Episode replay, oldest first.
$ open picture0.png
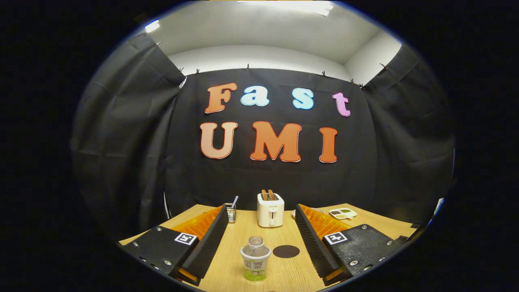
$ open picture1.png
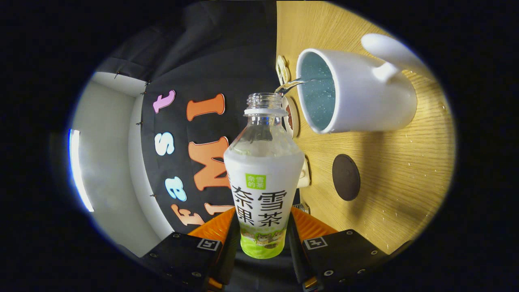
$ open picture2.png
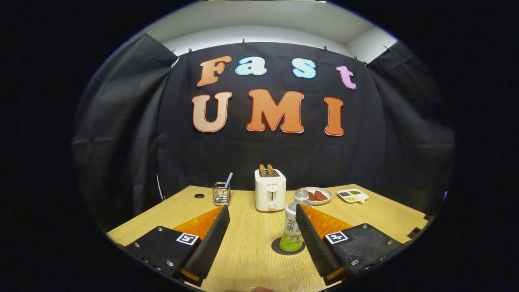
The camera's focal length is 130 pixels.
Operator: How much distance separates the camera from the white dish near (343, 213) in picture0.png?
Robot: 57.5 centimeters
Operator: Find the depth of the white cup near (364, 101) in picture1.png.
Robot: 5.0 centimeters
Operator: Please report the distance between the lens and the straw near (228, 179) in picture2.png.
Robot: 60.0 centimeters
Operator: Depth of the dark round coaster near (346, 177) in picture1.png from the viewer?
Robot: 19.6 centimeters
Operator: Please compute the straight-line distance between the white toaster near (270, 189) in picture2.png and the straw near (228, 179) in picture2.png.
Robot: 23.4 centimeters
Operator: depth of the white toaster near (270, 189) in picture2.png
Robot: 45.7 centimeters
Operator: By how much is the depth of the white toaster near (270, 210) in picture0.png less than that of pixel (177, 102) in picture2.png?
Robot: 19.8 centimeters
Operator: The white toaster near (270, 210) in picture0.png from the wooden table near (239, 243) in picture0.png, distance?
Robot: 22.5 centimeters
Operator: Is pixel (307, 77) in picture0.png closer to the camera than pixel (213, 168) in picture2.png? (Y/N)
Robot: N
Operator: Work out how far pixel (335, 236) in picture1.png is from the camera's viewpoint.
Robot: 6.4 centimeters
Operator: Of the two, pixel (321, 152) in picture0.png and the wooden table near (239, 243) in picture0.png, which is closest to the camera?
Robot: The wooden table near (239, 243) in picture0.png
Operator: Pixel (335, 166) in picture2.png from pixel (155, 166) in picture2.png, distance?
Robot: 119.3 centimeters
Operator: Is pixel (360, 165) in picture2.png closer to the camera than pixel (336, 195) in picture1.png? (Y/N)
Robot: N
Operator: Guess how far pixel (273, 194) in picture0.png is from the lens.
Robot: 69.3 centimeters
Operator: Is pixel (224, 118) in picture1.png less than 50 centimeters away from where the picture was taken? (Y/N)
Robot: N
